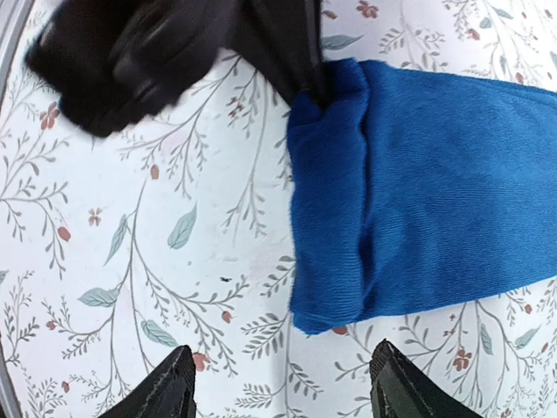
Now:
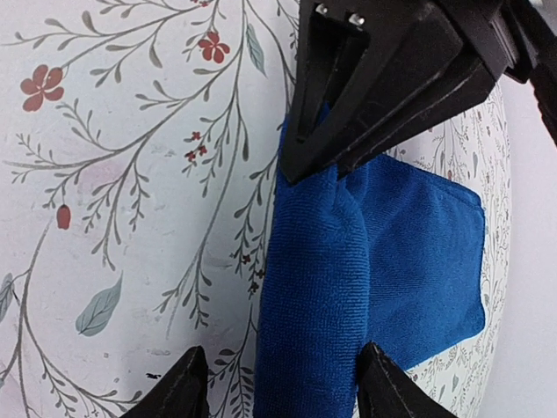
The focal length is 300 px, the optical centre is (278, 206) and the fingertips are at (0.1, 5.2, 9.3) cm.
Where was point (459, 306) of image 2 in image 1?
out of view
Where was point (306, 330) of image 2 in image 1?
[311, 215]
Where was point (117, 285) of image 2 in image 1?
[193, 210]
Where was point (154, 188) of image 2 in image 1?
[210, 141]
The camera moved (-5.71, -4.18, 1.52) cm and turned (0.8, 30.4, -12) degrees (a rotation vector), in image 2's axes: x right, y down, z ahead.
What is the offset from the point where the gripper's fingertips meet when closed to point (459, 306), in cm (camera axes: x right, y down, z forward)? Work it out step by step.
Same point in image 1: out of view, so can't triangulate
Depth by eye ≈ 22.8 cm
Right of the camera ≈ 16.5 cm
Down from the camera ≈ 9.1 cm
From the fingertips = (right, down, depth) - fingertips = (16.5, 9.1, 22.8) - (0.1, 5.2, 9.3) = (16.4, 3.9, 13.5) cm
Between the fingers? no
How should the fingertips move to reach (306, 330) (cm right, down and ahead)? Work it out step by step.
Same point in image 1: (311, 215)
Lens distortion: small
With the camera's turn undone = (311, 215) rotated by (-0.8, -30.4, 12) degrees = (141, 210)
Parallax in x = 141 - 306 = -165 px
Pixels from centre = 141 - 278 = -137 px
Depth = (focal length * move right - pixels from centre * move ahead) / parallax = (300 * (-5.71) - (-137) * 1.52) / (-165) = (-1713 - (-208.24)) / (-165) = -1504.76 / (-165) = 9.1 cm
Right of the camera ≈ 0.9 cm
Down from the camera ≈ 4.0 cm
From the fingertips = (right, down, depth) - fingertips = (0.9, 4.0, 9.1) - (0.1, 5.2, 9.3) = (0.8, -1.2, -0.2) cm
Between the fingers? maybe
